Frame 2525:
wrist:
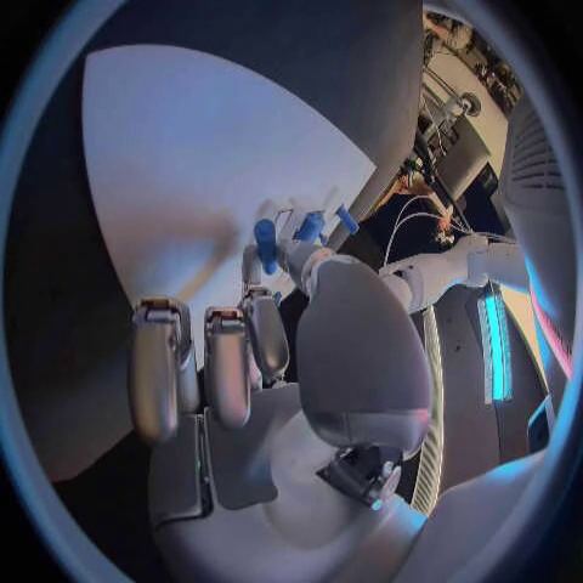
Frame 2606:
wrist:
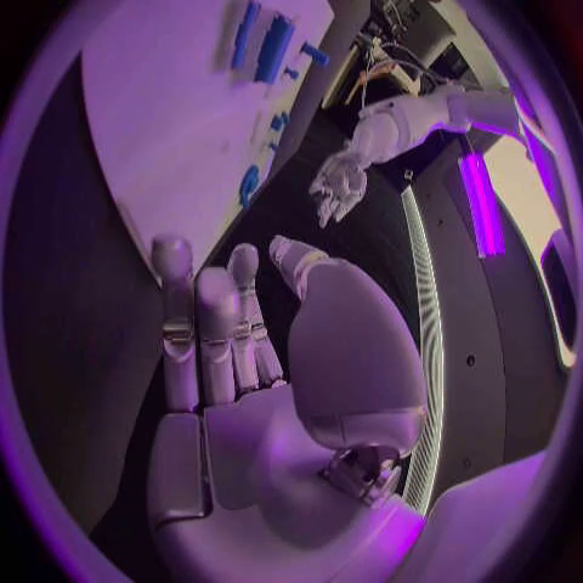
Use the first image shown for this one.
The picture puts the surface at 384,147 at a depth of 8.7 inches.
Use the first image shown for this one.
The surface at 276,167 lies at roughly 4.0 inches from the camera.
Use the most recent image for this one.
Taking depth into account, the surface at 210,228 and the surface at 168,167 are 6.4 inches apart.
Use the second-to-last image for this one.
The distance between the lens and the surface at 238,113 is 2.2 inches.
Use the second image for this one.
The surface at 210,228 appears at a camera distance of 10.2 inches.
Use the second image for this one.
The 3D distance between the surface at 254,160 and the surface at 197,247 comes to 6.8 inches.
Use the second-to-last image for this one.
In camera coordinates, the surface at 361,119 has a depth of 4.8 inches.
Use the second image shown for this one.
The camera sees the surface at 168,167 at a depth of 3.9 inches.
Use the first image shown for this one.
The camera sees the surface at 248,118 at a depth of 2.4 inches.
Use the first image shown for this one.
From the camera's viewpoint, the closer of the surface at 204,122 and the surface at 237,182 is the surface at 204,122.
